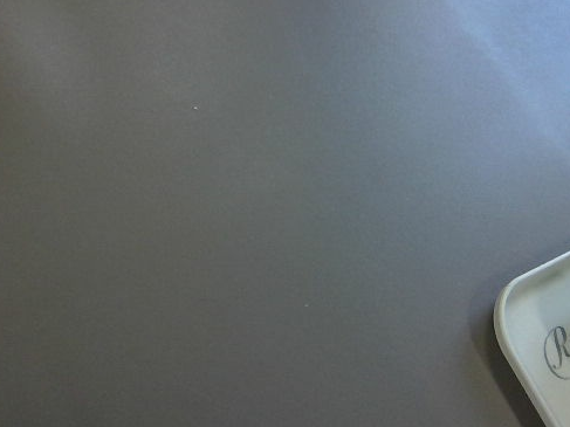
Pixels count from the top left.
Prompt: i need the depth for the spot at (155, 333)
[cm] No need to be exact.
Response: I'd say 26cm.

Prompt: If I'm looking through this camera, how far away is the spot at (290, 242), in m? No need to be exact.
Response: About 0.30m from the camera.

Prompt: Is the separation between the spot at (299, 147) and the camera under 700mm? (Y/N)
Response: Y

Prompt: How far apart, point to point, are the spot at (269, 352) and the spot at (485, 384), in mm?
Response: approx 122mm

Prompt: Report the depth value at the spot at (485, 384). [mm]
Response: The depth is 297mm.

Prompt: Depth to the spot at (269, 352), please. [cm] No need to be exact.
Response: Around 27cm.

